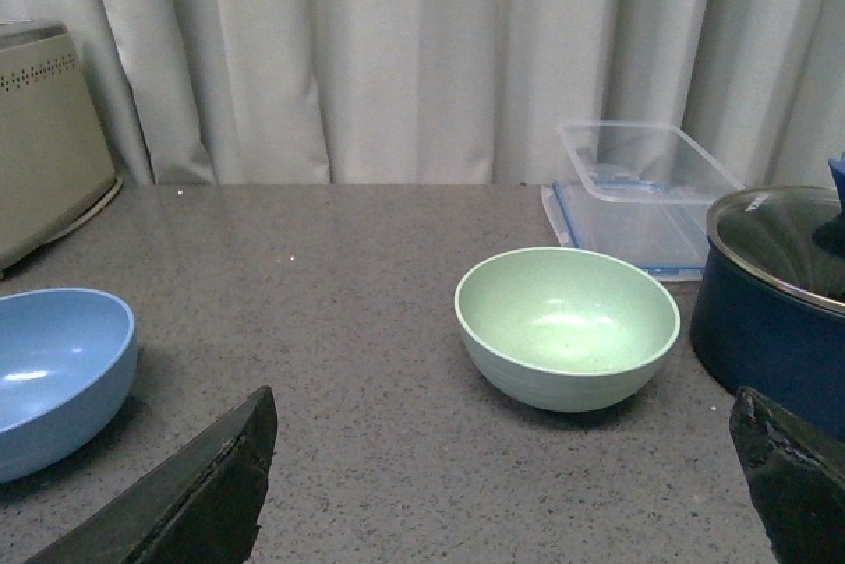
Q: Would moving right or moving left take the gripper away from the blue bowl at (66, 338)?
A: Right
Q: Are the fingers to the left of the green bowl at (568, 328)? True or false?
A: True
Q: Right or left: which way would the dark blue pot at (819, 360) need to move to be horizontally centred in the frame?
A: Left
Q: If the gripper moves 30cm straight forward, do its fingertips overshoot the position level with the dark blue pot at (819, 360)? True or false?
A: True
